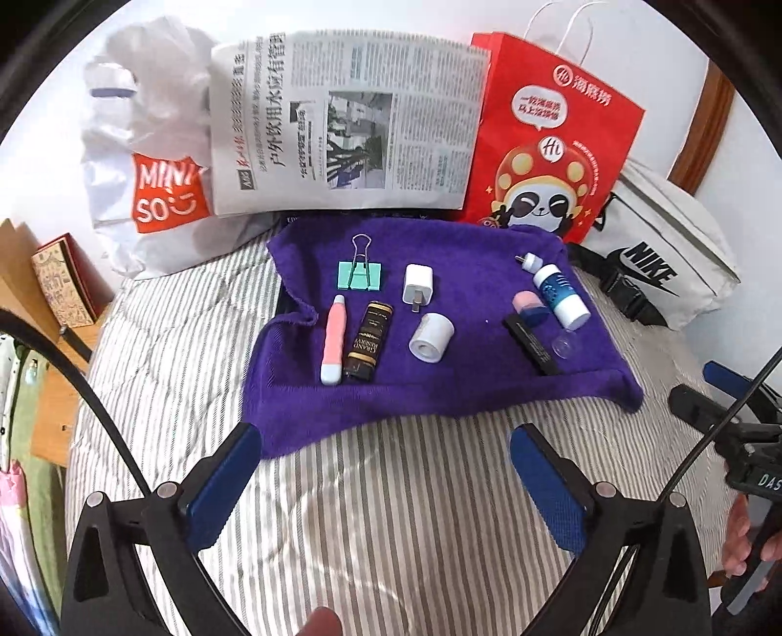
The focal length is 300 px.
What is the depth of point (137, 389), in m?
0.21
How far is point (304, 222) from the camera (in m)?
0.30
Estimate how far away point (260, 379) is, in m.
0.20
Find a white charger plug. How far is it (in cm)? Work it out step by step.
Position in the image: (419, 277)
Endpoints: (415, 312), (421, 265)
Size in pixels = √((421 − 415)² + (312 − 265)²) = 47 px
True size ≈ 4.6 cm
Depth = focal length × true size ÷ size in pixels = 300 × 4.6 ÷ 47 = 29.4 cm
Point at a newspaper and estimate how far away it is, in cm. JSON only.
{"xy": [324, 120], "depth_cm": 22.5}
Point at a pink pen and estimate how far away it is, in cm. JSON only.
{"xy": [337, 316], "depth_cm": 25.9}
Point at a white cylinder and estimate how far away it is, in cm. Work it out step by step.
Position in the image: (430, 341)
Endpoints: (420, 359), (442, 315)
Size in pixels = √((442 − 420)² + (359 − 315)²) = 49 px
True size ≈ 4.1 cm
Depth = focal length × true size ÷ size in pixels = 300 × 4.1 ÷ 49 = 25.1 cm
